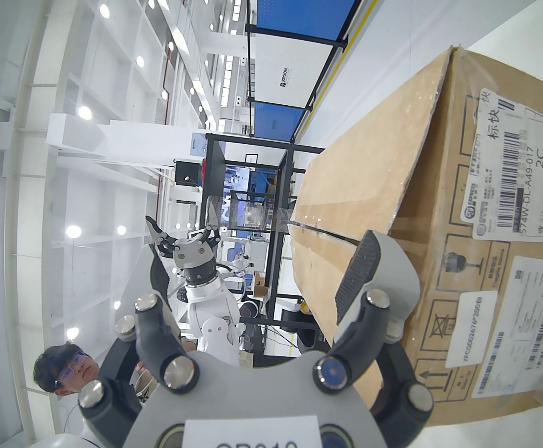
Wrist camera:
The surface at [201, 152] sits 396 centimetres from the camera.
The image puts the surface at [397, 50] at a depth of 139 centimetres.
Comparing the surface at [438, 371] with the surface at [108, 205], the nearer to the camera is the surface at [438, 371].
The surface at [452, 359] has a depth from the camera of 12 centimetres.
In the real scene, the surface at [164, 144] and the surface at [397, 50] are separated by 391 centimetres, point to point.
From the viewpoint of this photo, the surface at [353, 347] is 6 centimetres away.
